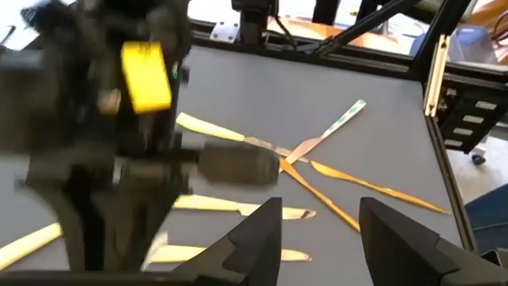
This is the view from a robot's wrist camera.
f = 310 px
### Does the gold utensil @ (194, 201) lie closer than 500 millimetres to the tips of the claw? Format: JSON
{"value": true}

